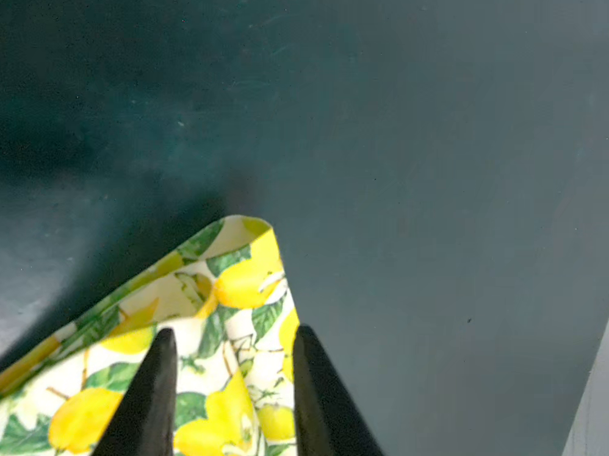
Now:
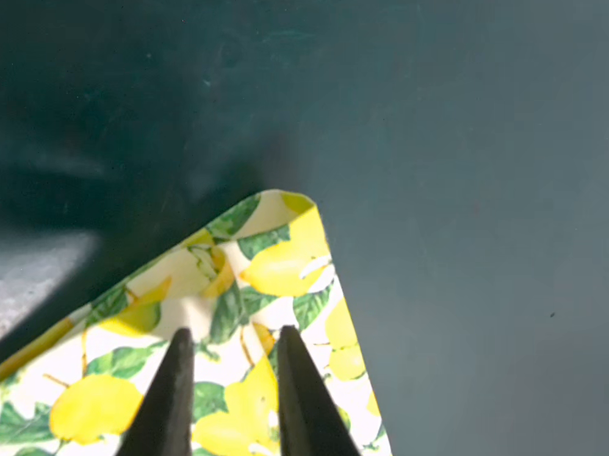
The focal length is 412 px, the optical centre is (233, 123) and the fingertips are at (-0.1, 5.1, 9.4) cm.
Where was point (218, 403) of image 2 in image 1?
[199, 411]
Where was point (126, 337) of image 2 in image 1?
[124, 353]
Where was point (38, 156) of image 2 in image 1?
[35, 189]
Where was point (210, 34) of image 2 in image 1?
[184, 83]
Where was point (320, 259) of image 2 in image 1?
[275, 274]
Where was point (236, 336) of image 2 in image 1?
[219, 351]
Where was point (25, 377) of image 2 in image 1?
[32, 390]
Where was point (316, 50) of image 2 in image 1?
[271, 96]
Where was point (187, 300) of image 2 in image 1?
[178, 320]
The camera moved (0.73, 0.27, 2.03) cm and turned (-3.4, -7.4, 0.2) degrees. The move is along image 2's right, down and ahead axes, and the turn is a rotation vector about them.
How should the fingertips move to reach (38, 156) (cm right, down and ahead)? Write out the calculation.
In image 1: (35, 189)
Lens distortion: small
Without the rotation = (35, 189) rotated by (3.4, 7.4, -0.2) degrees = (98, 162)
Shift in x = 98 − 38 = 60 px
Pixels from centre = 98 − 233 = -135 px
Depth = (focal length × move right − pixels from centre × move ahead) ÷ shift = (412 × 0.73 − (-135) × 2.03) ÷ 60 = (300.76 − (-274.05)) ÷ 60 = 574.81 ÷ 60 = 9.6 cm
Right of the camera = (x − centre x) × depth ÷ focal length = (38 − 233) × 9.6 ÷ 412 = -4.5 cm
Down from the camera = (y − centre y) × depth ÷ focal length = (156 − 123) × 9.6 ÷ 412 = 0.8 cm
Offset = (right, down, depth) − fingertips = (-4.5, 0.8, 9.6) − (-0.1, 5.1, 9.4) = (-4.4, -4.3, 0.2) cm
Would the fingertips close on that exact spot? no
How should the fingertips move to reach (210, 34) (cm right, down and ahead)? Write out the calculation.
In image 1: (184, 83)
Lens distortion: small
Without the rotation = (184, 83) rotated by (3.4, 7.4, -0.2) degrees = (237, 59)
Shift in x = 237 − 210 = 27 px
Pixels from centre = 237 − 233 = 4 px
Depth = (focal length × move right − pixels from centre × move ahead) ÷ shift = (412 × 0.73 − 4 × 2.03) ÷ 27 = (300.76 − 8.12) ÷ 27 = 292.64 ÷ 27 = 10.8 cm
Right of the camera ≈ -0.6 cm
Down from the camera ≈ -2.2 cm
Offset = (right, down, depth) − fingertips = (-0.6, -2.2, 10.8) − (-0.1, 5.1, 9.4) = (-0.5, -7.3, 1.4) cm
Would the fingertips close on that exact spot? no
